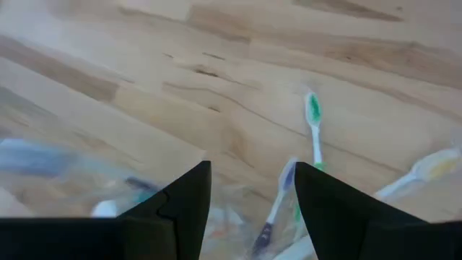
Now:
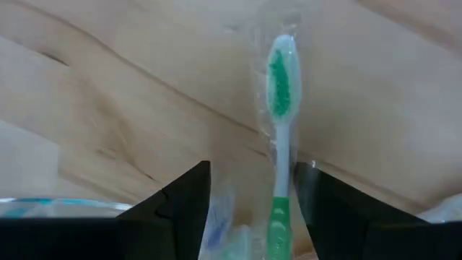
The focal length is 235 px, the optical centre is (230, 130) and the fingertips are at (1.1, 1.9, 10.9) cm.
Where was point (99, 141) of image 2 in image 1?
[226, 148]
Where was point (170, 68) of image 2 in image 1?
[267, 111]
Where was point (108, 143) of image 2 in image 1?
[231, 148]
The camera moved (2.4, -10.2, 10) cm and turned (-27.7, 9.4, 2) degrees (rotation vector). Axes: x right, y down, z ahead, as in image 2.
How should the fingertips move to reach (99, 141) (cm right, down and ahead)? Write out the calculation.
Match in image 1: (226, 148)
Lens distortion: small
Corrected for the turn = (226, 148) rotated by (27.7, -9.4, -2) degrees = (183, 29)
Disparity in y = 29 - 141 = -112 px
Pixels from centre = 29 - 130 = -101 px
Depth = (focal length * move down - pixels from centre * move ahead) / disparity = (235 * (-10.2) - (-101) * 10) / (-112) = (-2397 - (-1010)) / (-112) = -1387 / (-112) = 12.4 cm
Right of the camera = (x - centre x) * depth / focal length = (99 - 230) * 12.4 / 235 = -6.9 cm
Down from the camera = (y - centre y) * depth / focal length = (141 - 130) * 12.4 / 235 = 0.6 cm
From the fingertips = (right, down, depth) - fingertips = (-6.9, 0.6, 12.4) - (1.1, 1.9, 10.9) = (-8.0, -1.3, 1.5) cm
Between the fingers? no
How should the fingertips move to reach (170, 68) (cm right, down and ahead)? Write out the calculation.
Match in image 1: (267, 111)
Lens distortion: small
Corrected for the turn = (267, 111) rotated by (27.7, -9.4, -2) degrees = (227, -19)
Disparity in y = -19 - 68 = -87 px
Pixels from centre = -19 - 130 = -149 px
Depth = (focal length * move down - pixels from centre * move ahead) / disparity = (235 * (-10.2) - (-149) * 10) / (-87) = (-2397 - (-1490)) / (-87) = -907 / (-87) = 10.4 cm
Right of the camera = (x - centre x) * depth / focal length = (170 - 230) * 10.4 / 235 = -2.7 cm
Down from the camera = (y - centre y) * depth / focal length = (68 - 130) * 10.4 / 235 = -2.7 cm
From the fingertips = (right, down, depth) - fingertips = (-2.7, -2.7, 10.4) - (1.1, 1.9, 10.9) = (-3.8, -4.6, -0.5) cm
Between the fingers? no
